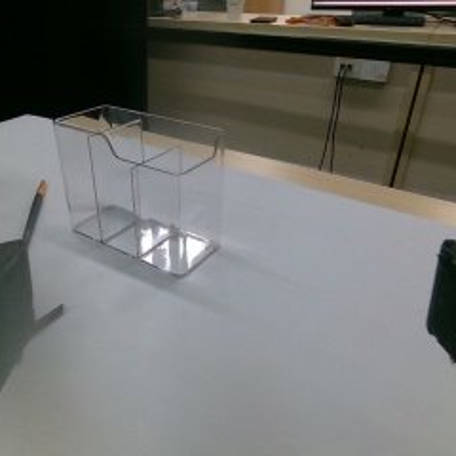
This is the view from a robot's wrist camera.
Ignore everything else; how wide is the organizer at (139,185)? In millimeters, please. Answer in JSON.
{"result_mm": 131}
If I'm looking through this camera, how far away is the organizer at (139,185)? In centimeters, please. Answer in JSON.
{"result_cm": 29.2}
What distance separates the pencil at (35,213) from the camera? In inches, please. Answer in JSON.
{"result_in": 15.5}
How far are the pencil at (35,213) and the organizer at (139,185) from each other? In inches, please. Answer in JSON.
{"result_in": 6.0}
